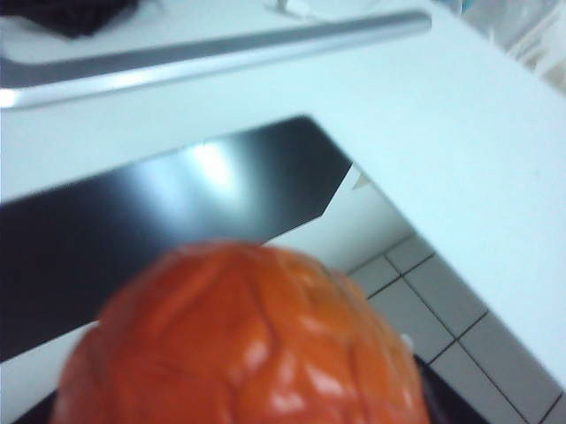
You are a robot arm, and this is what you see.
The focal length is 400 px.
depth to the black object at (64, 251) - 140 millimeters
